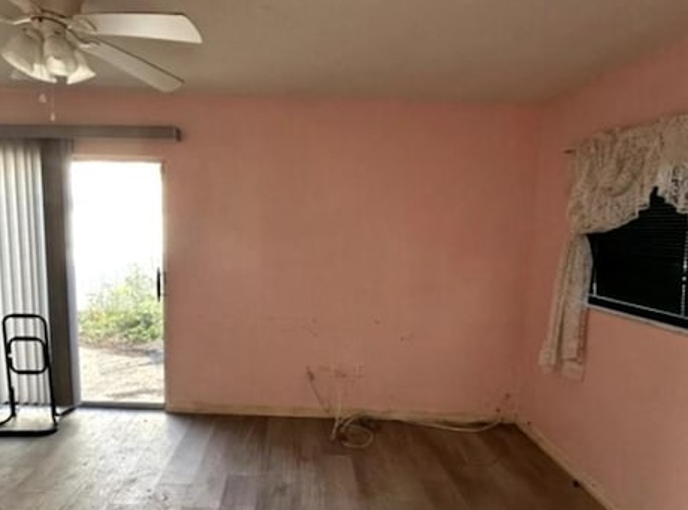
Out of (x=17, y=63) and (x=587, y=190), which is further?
(x=587, y=190)

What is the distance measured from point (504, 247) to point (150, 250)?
264cm

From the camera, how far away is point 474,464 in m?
3.04

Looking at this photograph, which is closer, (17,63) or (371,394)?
(17,63)

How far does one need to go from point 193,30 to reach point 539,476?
9.83 ft

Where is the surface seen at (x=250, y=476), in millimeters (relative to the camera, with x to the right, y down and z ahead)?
(-554, 1302, 2708)

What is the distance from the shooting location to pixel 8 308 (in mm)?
3281

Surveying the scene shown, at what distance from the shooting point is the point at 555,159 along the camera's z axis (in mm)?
3408

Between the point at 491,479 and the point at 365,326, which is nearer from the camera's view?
the point at 491,479

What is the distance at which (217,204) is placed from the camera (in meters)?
3.46

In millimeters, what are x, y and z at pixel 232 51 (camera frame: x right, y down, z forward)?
(-591, -1061, 2489)

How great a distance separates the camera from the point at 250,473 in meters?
2.74

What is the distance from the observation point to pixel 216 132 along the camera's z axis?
11.2ft

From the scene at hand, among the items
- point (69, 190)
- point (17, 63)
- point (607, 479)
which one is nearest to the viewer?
point (17, 63)

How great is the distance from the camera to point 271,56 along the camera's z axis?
2.56m

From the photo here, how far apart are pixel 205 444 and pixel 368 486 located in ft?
3.66

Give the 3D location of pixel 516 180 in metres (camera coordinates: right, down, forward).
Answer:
(1.23, -0.53, 3.63)

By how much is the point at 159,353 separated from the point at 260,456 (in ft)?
4.26

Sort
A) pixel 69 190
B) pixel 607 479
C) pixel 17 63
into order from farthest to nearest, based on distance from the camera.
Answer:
1. pixel 69 190
2. pixel 607 479
3. pixel 17 63

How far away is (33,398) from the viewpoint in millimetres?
3353

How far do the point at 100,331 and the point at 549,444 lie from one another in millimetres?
3383

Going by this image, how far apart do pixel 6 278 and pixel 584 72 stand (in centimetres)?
400

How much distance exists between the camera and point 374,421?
3.62 m
